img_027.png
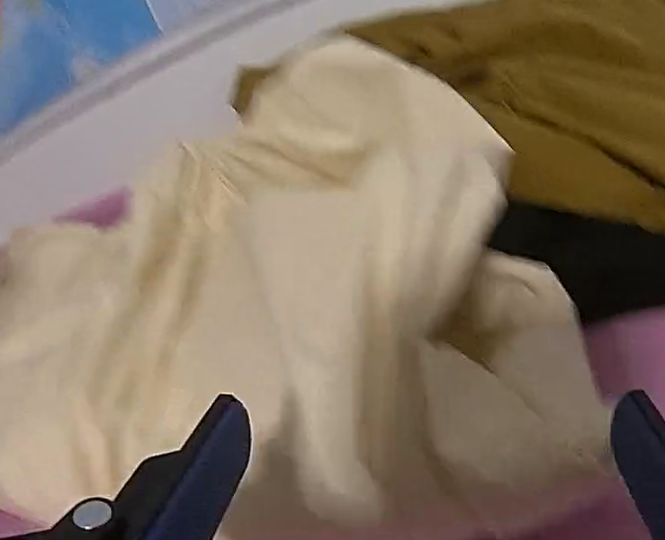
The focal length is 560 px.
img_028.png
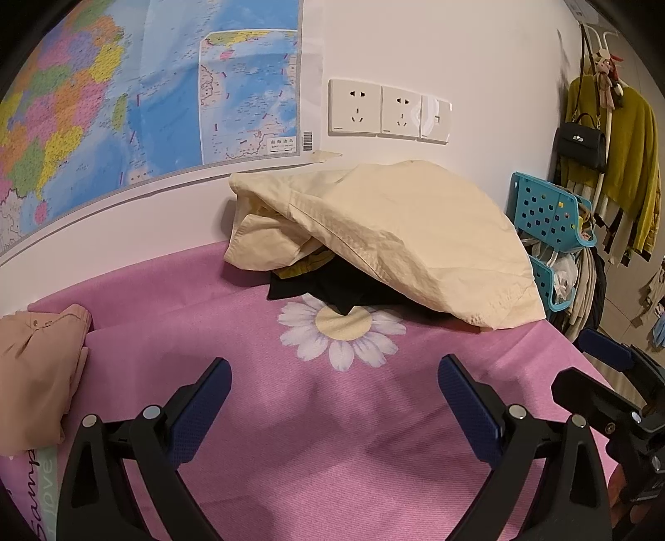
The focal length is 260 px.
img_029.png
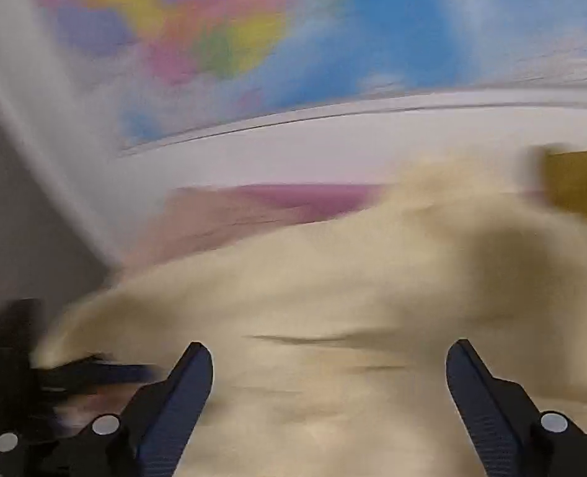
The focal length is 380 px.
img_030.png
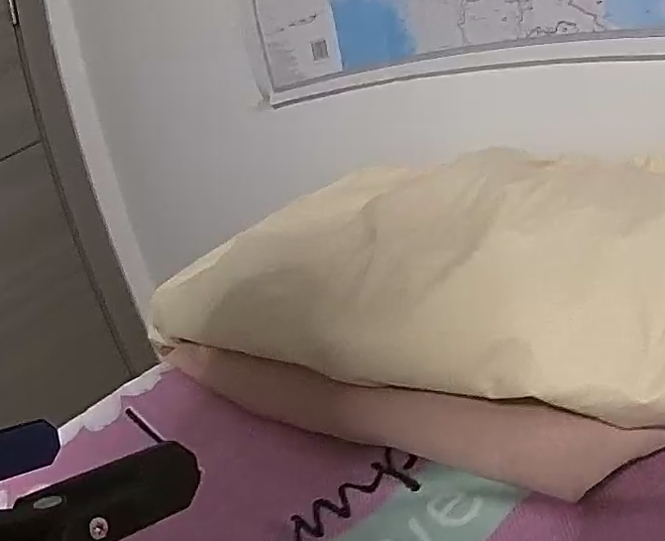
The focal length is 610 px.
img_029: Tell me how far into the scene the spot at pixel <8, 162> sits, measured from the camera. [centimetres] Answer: approx. 114.2 centimeters
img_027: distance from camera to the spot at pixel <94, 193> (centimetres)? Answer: approx. 52.6 centimeters
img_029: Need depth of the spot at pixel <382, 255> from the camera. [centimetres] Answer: approx. 34.1 centimeters
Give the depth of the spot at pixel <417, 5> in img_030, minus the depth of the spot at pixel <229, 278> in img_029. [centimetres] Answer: 9.0 centimeters
